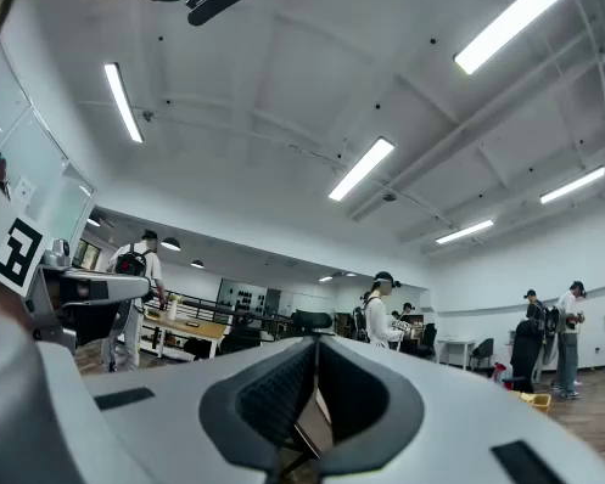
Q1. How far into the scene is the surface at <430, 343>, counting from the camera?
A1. approx. 3.738 meters

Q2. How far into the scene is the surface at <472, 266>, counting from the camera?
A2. approx. 3.404 meters

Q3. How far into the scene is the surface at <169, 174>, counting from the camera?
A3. approx. 3.237 meters

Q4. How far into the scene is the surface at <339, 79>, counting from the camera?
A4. approx. 1.823 meters

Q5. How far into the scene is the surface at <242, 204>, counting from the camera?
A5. approx. 3.507 meters

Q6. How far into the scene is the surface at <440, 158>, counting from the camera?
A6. approx. 2.144 meters

